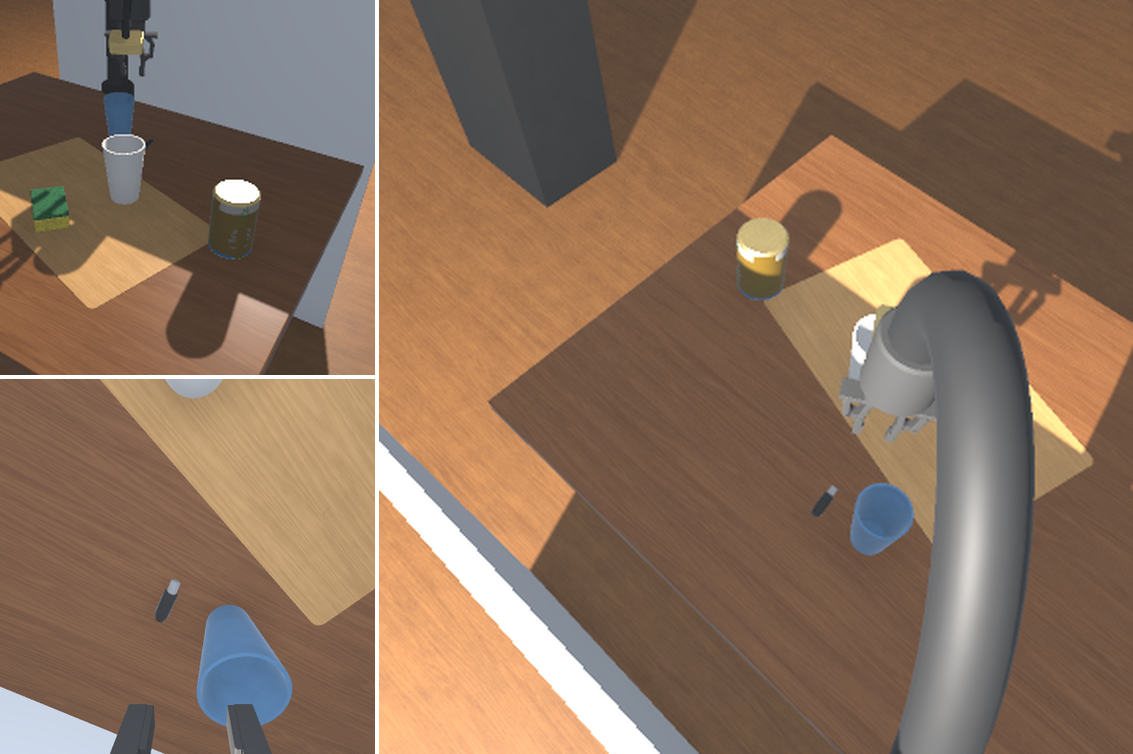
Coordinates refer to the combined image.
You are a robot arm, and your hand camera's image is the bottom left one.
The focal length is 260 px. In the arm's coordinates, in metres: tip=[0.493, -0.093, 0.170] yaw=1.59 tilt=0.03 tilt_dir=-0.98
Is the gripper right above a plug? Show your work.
Plug: at (167, 601)
Spot straight below the gripper: (194, 575)
Gap right in the image ~ -0.027 m
Gap up in the image ~ -0.022 m
Image right, in the arm's axes = (cos(yaw), sin(yaw)) = (cos(1.59), sin(1.59)) = (-0.019, 1.000)
Image up, in the arm's axes = (-sin(yaw), cos(yaw)) = (-1.000, -0.019)
Move = gap right * image right + gap up * image up = -0.027 * (-0.019, 1.000) + (-0.022) * (-1.000, -0.019) = (0.023, -0.027) m
Target = tip + move = (0.493, -0.093) + (0.023, -0.027) = (0.516, -0.120) m
Length of the move = sqrt(0.023**2 + (-0.027)**2) = 0.035 m
Lined up (within 0.02 m)? 0.035 >= 0.02, so no
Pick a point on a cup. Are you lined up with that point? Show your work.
Cup: at (240, 672)
Spot straight below the gripper: (194, 575)
Gap right in the image ~ 0.042 m
Gap up in the image ~ -0.080 m
Image right, in the arm's axes = (cos(yaw), sin(yaw)) = (cos(1.59), sin(1.59)) = (-0.019, 1.000)
Image up, in the arm's axes = (-sin(yaw), cos(yaw)) = (-1.000, -0.019)
Move = gap right * image right + gap up * image up = 0.042 * (-0.019, 1.000) + (-0.080) * (-1.000, -0.019) = (0.079, 0.044) m
Target = tip + move = (0.493, -0.093) + (0.079, 0.044) = (0.572, -0.049) m
Length of the move = sqrt(0.079**2 + 0.044**2) = 0.090 m
Lined up (within 0.02 m)? 0.090 >= 0.02, so no
